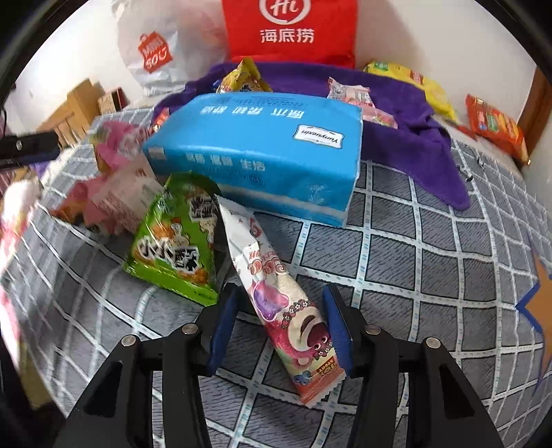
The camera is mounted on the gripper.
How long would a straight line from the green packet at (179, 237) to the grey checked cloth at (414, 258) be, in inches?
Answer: Roughly 5.9 in.
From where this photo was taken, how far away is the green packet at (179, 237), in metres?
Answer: 0.106 m, roughly.
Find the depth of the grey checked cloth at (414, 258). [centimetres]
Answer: The depth is 12.7 cm.
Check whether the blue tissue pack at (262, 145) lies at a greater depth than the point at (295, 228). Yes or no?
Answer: No
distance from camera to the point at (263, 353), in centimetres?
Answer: I'd say 9.9 cm.
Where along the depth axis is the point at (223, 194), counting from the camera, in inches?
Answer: It's about 5.9 in away.
